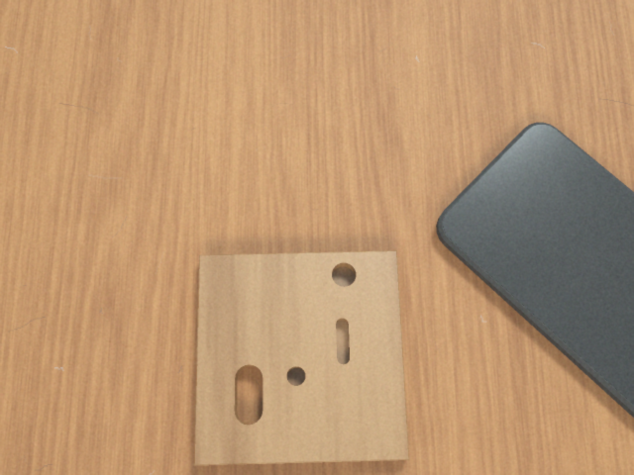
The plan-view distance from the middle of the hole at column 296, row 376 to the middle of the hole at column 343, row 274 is 48 millimetres.
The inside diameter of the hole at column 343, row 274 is 11 millimetres.
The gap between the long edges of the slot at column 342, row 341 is 5 millimetres.
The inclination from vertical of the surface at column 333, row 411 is 90°.
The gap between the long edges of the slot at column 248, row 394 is 12 millimetres.
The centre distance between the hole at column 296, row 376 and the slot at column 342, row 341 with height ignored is 24 millimetres.
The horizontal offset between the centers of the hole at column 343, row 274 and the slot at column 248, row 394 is 64 millimetres.
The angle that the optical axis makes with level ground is 75°.
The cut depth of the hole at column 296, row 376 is 7 millimetres.
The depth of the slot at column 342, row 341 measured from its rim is 6 millimetres.
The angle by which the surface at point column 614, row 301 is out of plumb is 90°.
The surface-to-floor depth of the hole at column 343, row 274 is 8 millimetres.
